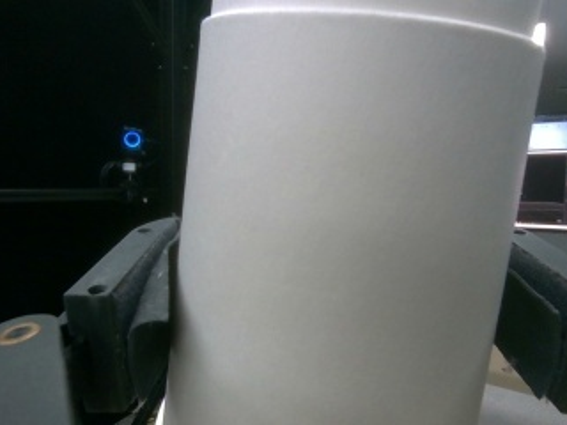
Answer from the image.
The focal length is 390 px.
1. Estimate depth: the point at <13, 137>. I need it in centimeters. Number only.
111
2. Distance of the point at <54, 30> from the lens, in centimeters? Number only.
115
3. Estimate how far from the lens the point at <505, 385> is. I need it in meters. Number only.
1.35
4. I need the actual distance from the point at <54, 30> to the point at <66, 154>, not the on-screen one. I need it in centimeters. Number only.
37
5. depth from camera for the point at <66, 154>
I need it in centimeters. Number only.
124
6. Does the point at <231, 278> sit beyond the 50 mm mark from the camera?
yes
